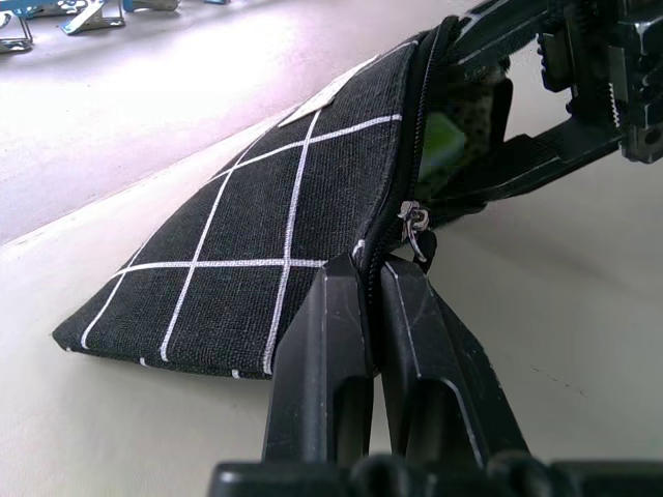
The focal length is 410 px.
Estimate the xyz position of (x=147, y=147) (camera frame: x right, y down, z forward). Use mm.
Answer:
(-108, -59, 238)

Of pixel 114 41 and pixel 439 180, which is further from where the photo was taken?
pixel 114 41

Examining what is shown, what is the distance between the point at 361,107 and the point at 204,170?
0.126 metres

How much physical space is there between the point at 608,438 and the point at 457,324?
4.84 inches

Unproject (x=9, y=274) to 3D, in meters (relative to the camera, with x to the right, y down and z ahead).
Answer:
(-0.135, 0.011, 0.168)

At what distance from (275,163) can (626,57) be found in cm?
12.0

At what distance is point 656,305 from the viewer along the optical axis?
19.1cm

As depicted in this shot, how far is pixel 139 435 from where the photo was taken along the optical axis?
131mm

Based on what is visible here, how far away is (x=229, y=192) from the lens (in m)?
0.150

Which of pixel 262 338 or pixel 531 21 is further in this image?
pixel 531 21

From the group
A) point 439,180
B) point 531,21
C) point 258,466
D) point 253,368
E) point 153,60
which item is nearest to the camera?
point 258,466

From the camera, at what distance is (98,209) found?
199mm

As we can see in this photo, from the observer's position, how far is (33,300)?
0.528ft

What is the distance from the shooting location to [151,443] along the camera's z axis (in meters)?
0.130

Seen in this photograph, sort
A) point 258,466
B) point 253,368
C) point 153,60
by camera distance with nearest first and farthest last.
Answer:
point 258,466
point 253,368
point 153,60

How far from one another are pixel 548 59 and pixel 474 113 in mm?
32

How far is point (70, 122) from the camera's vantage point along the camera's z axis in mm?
248

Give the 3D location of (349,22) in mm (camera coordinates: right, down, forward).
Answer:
(19, -232, 416)

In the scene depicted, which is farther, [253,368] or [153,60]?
[153,60]

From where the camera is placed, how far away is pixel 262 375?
11.0cm

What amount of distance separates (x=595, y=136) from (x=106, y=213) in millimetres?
216

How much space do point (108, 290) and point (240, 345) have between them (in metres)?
0.072

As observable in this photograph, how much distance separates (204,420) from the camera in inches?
5.34
